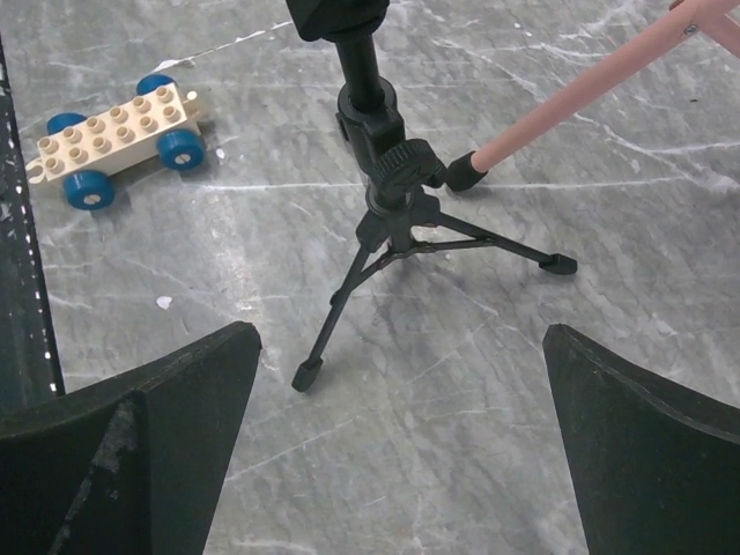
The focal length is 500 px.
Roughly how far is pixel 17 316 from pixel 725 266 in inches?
17.58

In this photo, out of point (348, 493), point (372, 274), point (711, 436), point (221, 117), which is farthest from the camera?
point (221, 117)

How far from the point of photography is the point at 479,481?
10.91 inches

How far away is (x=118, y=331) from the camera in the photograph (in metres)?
0.331

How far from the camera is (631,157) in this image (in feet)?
1.021

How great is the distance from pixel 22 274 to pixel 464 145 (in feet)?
0.996

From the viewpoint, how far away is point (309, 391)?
0.304m

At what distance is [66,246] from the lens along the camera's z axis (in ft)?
1.151

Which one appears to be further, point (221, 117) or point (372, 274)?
point (221, 117)

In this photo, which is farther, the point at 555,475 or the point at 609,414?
the point at 555,475

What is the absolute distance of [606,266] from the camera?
296 mm

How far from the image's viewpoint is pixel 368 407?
29.6 cm

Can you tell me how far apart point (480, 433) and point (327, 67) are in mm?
267

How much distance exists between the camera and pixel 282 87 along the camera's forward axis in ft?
1.182

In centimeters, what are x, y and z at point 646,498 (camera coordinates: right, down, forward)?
(4.7, 3.7, 8.0)

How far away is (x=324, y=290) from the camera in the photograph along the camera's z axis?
0.318 metres

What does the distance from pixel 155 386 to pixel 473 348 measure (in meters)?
0.222

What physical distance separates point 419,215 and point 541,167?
12.9 centimetres

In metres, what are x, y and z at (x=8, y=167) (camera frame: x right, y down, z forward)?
(-0.252, -0.078, 0.373)

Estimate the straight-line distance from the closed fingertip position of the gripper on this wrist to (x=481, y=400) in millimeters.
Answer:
159

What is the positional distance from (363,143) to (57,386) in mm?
267

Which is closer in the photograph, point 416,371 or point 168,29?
point 416,371

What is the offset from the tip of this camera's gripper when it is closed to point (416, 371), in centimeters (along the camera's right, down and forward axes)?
(2.0, 3.8, 14.8)

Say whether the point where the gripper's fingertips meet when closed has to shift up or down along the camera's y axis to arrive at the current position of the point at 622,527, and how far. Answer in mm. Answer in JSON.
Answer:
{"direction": "down", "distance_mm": 29}

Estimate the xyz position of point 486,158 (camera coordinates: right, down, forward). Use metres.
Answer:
(0.068, -0.069, 0.287)

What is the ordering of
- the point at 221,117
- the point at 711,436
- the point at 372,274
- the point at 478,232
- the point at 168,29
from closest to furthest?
the point at 711,436 → the point at 478,232 → the point at 372,274 → the point at 221,117 → the point at 168,29

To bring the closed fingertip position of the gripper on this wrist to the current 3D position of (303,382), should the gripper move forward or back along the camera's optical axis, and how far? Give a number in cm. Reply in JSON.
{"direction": "forward", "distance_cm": 13.9}
